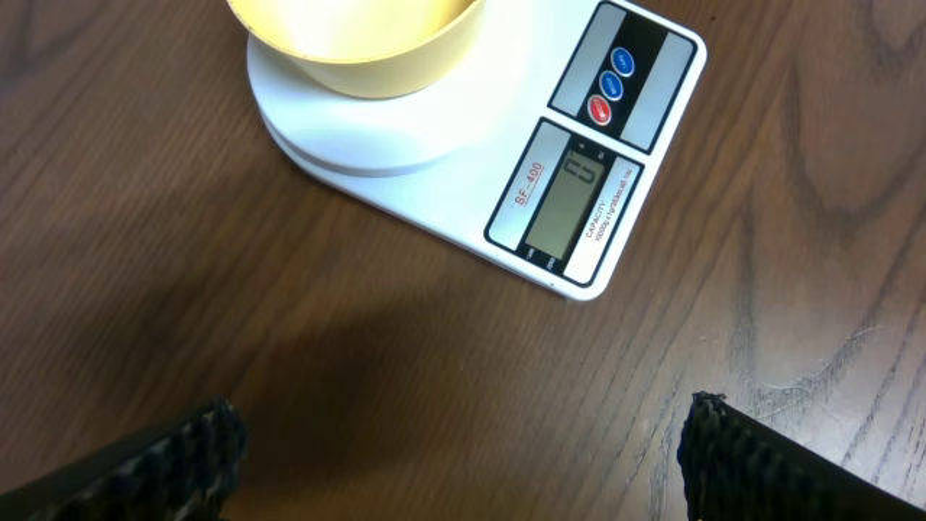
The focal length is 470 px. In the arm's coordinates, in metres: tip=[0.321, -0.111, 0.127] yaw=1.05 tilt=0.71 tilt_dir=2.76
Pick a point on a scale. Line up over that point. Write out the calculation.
Scale: at (580, 188)
Going straight down, the gripper lands at: (495, 399)
Error right in the image ~ 0.042 m
Error up in the image ~ 0.098 m
Image right, in the arm's axes = (cos(yaw), sin(yaw)) = (cos(1.05), sin(1.05)) = (0.498, 0.867)
Image up, in the arm's axes = (-sin(yaw), cos(yaw)) = (-0.867, 0.498)
Move = error right * image right + error up * image up = 0.042 * (0.498, 0.867) + 0.098 * (-0.867, 0.498) = (-0.064, 0.085) m
Target = tip + move = (0.321, -0.111) + (-0.064, 0.085) = (0.257, -0.026) m
Length of the move = sqrt((-0.064)**2 + 0.085**2) = 0.106 m
Lined up already (within 0.02 m)? 0.106 >= 0.02, so no
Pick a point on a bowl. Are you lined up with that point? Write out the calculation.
Bowl: at (362, 35)
Going straight down, the gripper lands at: (495, 399)
Error right in the image ~ -0.060 m
Error up in the image ~ 0.166 m
Image right, in the arm's axes = (cos(yaw), sin(yaw)) = (cos(1.05), sin(1.05)) = (0.498, 0.867)
Image up, in the arm's axes = (-sin(yaw), cos(yaw)) = (-0.867, 0.498)
Move = error right * image right + error up * image up = -0.060 * (0.498, 0.867) + 0.166 * (-0.867, 0.498) = (-0.174, 0.031) m
Target = tip + move = (0.321, -0.111) + (-0.174, 0.031) = (0.147, -0.080) m
Length of the move = sqrt((-0.174)**2 + 0.031**2) = 0.177 m
Lined up (within 0.02 m)? 0.177 >= 0.02, so no
